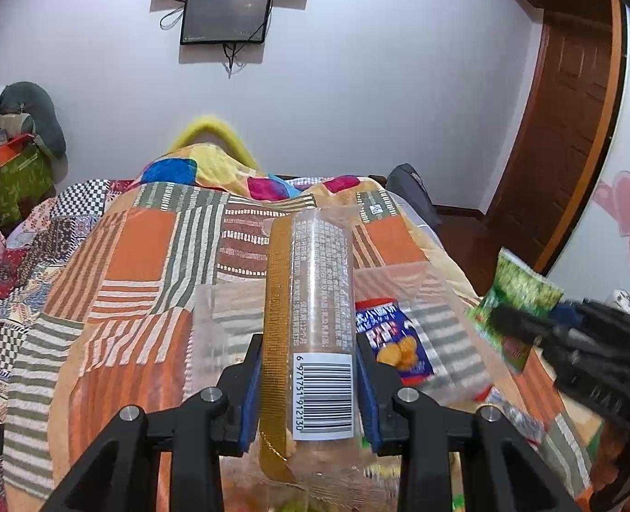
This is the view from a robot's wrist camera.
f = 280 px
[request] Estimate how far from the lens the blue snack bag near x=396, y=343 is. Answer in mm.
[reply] 237 mm
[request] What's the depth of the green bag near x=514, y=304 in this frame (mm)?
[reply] 140 mm
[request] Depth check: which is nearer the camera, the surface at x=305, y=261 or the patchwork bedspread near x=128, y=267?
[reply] the surface at x=305, y=261
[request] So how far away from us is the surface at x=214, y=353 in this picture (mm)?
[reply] 269 mm
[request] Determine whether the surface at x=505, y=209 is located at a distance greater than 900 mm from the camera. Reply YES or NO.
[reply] YES
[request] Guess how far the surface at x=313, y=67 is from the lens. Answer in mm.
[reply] 1186 mm
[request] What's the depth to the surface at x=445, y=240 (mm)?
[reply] 1702 mm
